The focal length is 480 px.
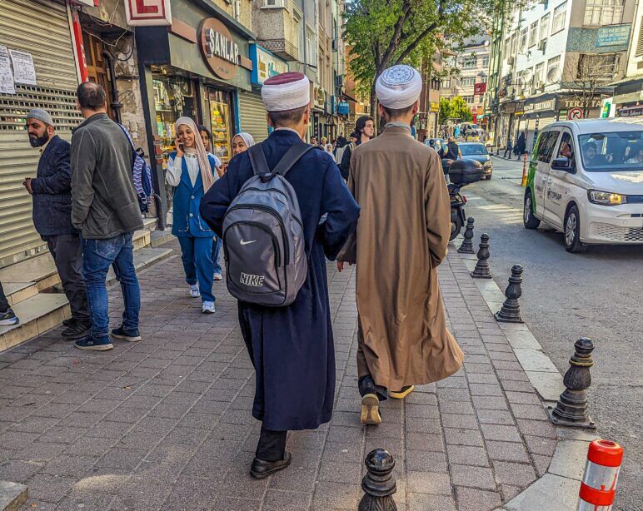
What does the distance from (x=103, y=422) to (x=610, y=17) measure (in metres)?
43.8

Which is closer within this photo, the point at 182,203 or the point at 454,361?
the point at 454,361

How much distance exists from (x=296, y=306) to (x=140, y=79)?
789 centimetres

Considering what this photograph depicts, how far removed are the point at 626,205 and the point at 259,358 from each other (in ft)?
21.5

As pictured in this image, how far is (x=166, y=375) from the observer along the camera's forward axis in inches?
149

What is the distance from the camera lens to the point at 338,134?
43.1 metres

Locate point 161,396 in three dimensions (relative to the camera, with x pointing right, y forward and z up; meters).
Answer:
(-1.16, 3.46, -1.02)

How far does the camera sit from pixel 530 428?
120 inches

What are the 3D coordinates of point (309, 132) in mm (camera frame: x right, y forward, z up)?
(-623, 24625, 6342)

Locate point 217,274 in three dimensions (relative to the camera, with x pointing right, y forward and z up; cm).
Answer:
(-140, 644, -25)

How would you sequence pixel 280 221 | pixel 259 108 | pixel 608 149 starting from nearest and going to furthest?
pixel 280 221 → pixel 608 149 → pixel 259 108

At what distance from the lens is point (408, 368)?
10.5ft

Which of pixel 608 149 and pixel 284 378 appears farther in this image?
pixel 608 149

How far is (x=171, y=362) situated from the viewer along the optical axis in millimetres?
4008

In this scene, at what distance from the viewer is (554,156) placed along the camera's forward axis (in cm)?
862

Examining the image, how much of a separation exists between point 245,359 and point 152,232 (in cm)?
487

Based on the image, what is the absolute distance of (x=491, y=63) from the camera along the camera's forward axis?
67000 mm

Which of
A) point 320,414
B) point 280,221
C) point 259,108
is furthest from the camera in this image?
point 259,108

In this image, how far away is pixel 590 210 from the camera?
7.11 meters

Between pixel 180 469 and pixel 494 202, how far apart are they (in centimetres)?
1323

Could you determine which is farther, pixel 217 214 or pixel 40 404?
pixel 40 404

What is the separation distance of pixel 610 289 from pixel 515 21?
2160 inches

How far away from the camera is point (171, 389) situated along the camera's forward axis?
141 inches
